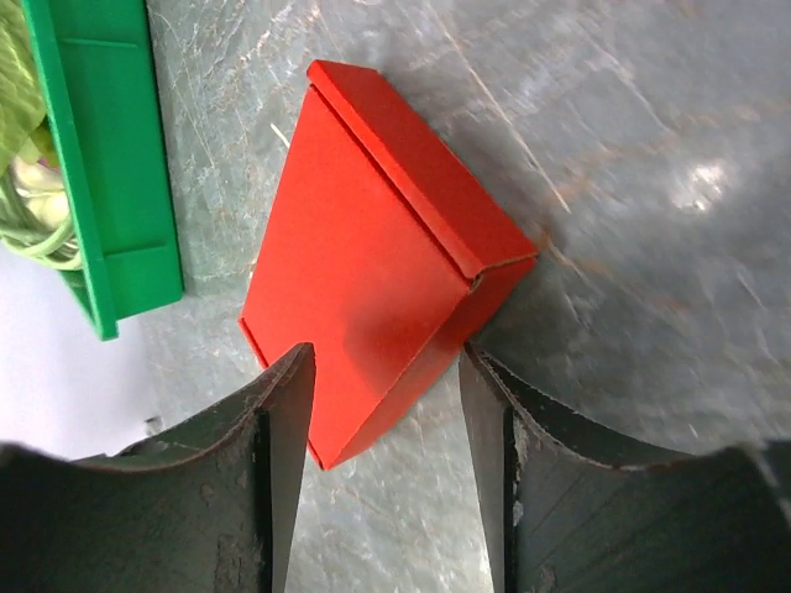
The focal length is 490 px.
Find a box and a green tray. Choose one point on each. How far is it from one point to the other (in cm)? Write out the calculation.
Box: at (391, 256), depth ≈ 12.8 cm
Green tray: at (92, 46), depth ≈ 26.7 cm
Gap in the image plane ≈ 21.2 cm
Depth gap = 26.7 - 12.8 = 13.9 cm
Straight-line distance = √(gap in the image plane² + depth gap²) = √(21.2² + 13.9²) = 25.4 cm
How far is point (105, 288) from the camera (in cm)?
30.9
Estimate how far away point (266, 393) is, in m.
0.104
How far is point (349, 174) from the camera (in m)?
0.134
